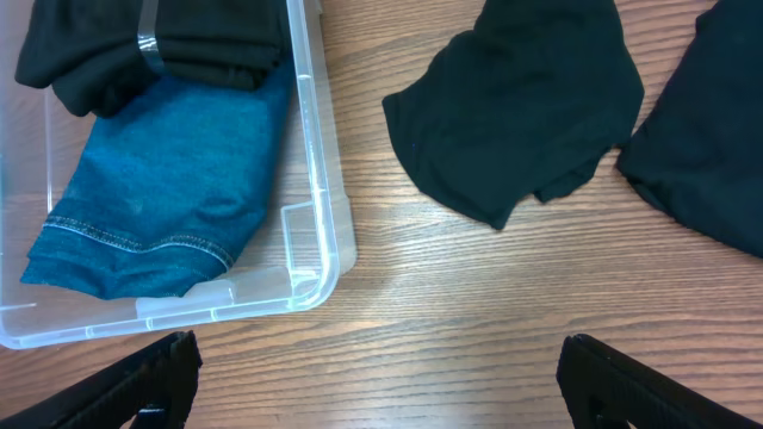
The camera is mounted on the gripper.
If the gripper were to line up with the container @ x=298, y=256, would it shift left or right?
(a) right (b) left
b
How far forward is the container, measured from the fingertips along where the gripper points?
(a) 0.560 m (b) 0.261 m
b
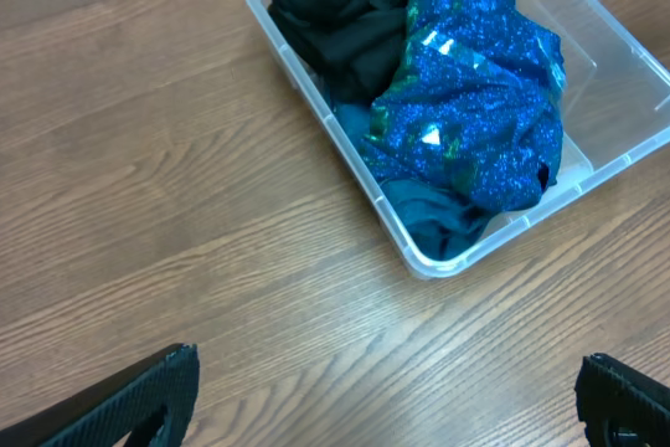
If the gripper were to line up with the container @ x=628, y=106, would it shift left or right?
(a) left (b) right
b
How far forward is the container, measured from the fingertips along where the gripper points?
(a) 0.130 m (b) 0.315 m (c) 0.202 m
b
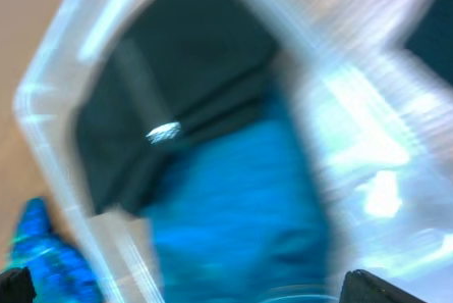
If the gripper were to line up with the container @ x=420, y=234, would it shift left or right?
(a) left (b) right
b
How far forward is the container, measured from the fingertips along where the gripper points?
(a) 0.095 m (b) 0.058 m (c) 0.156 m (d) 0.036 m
c
